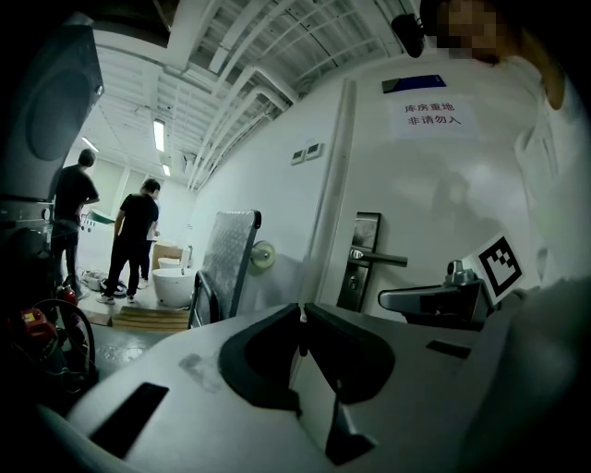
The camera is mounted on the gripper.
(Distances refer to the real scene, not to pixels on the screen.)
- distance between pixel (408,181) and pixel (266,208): 71 centimetres
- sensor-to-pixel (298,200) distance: 64 centimetres
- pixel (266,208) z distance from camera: 82 centimetres
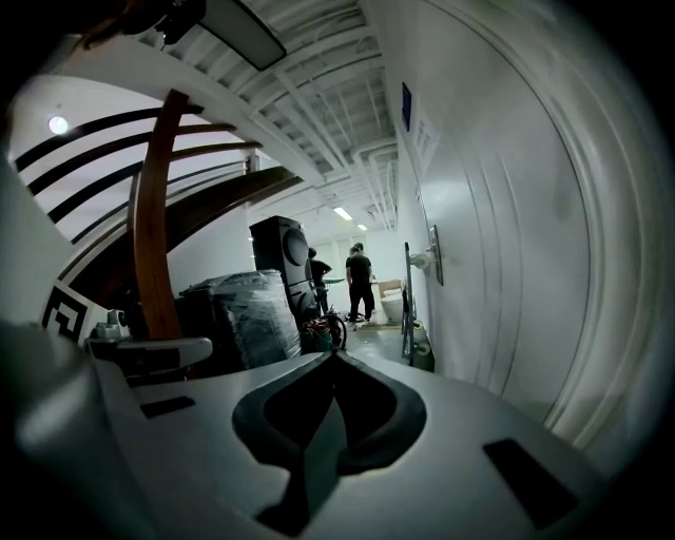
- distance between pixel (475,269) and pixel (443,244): 31 centimetres
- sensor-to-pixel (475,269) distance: 41 centimetres
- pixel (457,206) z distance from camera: 45 centimetres
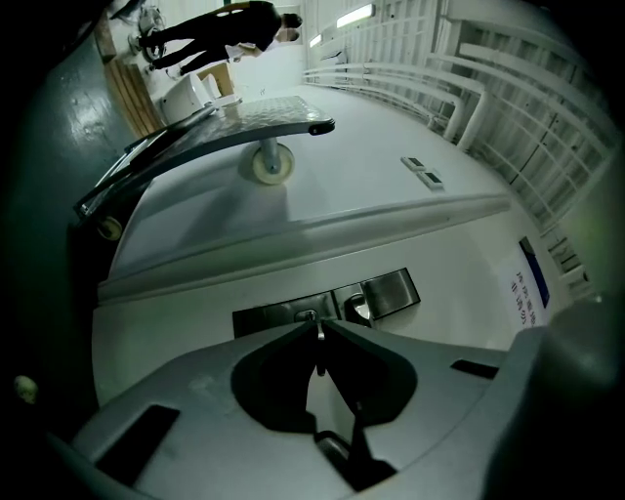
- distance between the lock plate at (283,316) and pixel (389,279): 19 centimetres
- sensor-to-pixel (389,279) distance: 24 centimetres
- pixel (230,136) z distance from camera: 24 centimetres
